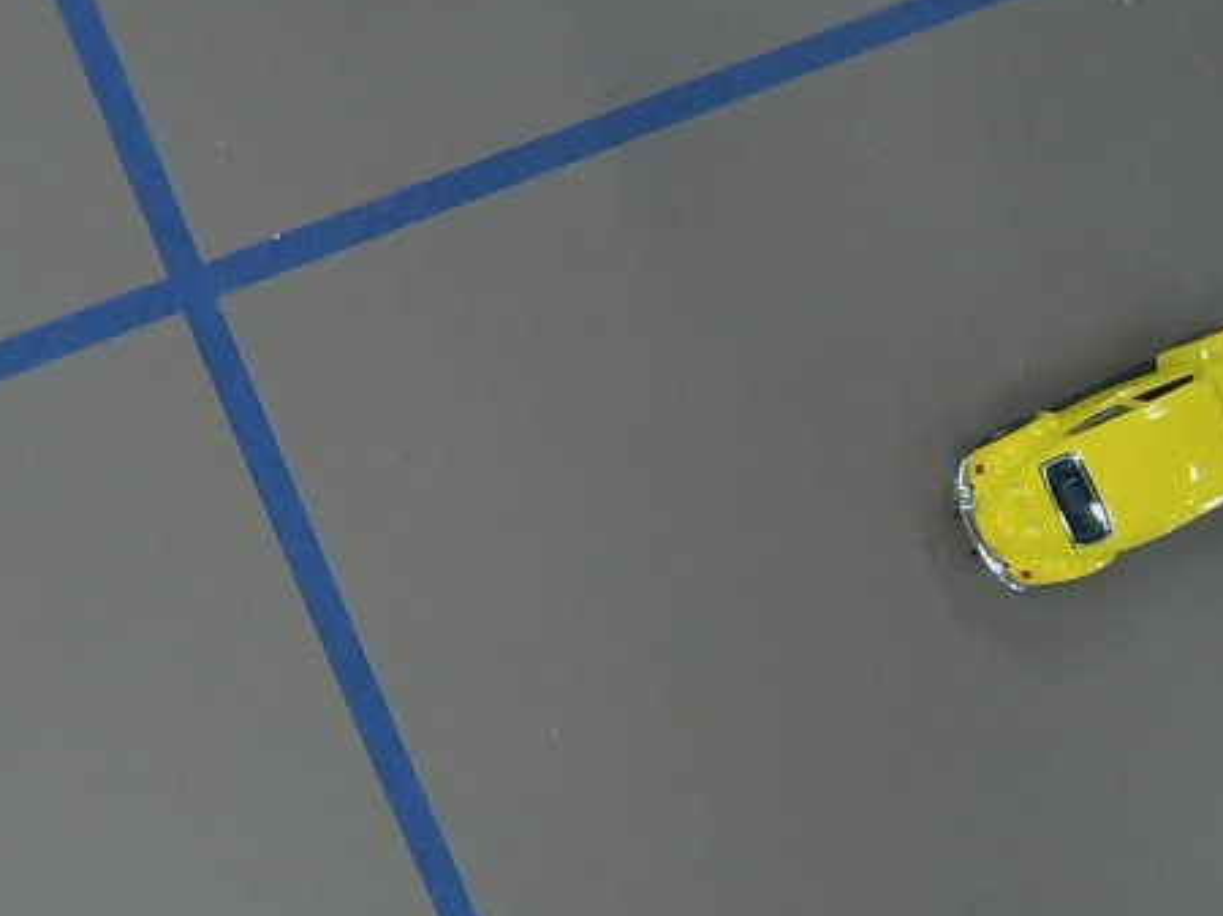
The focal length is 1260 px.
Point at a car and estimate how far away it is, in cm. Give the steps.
Pixel: (1197, 428)
Edge pixels: (1096, 386), (1165, 531)
Apparent size = √((1165 - 1096)² + (531 - 386)²) = 161 px
Real size ≈ 4.7 cm
Depth = focal length · real size / apparent size = 1260 · 4.7 / 161 = 36.8 cm
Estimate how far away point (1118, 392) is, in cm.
35.9
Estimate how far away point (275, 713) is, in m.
0.35
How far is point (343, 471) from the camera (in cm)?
35.4
